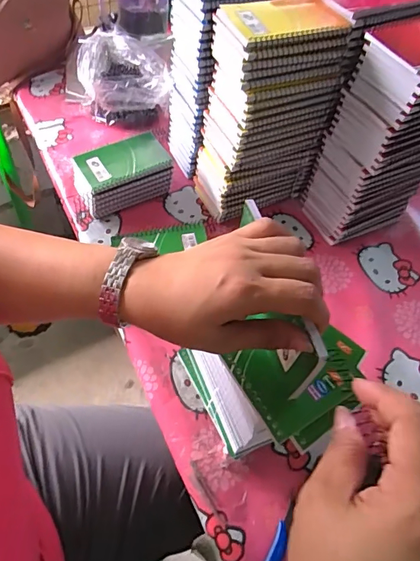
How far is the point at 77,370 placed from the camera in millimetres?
1229

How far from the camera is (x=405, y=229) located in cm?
66.8

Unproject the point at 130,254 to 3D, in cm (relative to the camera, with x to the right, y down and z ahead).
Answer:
(-5.7, -1.9, 29.2)

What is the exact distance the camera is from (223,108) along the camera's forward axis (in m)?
0.518

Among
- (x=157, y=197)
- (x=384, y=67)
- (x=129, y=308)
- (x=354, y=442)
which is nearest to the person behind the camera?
(x=354, y=442)

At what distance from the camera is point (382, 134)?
477 millimetres

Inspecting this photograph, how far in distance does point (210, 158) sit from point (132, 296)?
1.273ft

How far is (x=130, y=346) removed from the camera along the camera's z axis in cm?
53.3

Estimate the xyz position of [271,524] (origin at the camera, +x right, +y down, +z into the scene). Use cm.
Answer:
(5.9, 23.8, 45.0)

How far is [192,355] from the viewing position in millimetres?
503

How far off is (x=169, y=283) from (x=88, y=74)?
0.569 m

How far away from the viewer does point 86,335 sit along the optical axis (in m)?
1.270

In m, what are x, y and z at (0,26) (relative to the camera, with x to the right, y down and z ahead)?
(-0.397, -0.479, 0.728)

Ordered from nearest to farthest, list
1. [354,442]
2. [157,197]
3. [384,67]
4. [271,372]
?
1. [354,442]
2. [271,372]
3. [384,67]
4. [157,197]

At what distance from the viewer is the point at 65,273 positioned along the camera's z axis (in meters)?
0.300

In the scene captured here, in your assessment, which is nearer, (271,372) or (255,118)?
(271,372)

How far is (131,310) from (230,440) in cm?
23.2

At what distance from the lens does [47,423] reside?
485 millimetres

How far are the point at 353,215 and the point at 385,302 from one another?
0.127 m

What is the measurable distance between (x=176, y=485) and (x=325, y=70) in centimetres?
50.7

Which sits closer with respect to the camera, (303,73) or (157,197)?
(303,73)

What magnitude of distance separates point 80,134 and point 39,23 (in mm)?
254

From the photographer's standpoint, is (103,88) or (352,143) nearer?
(352,143)
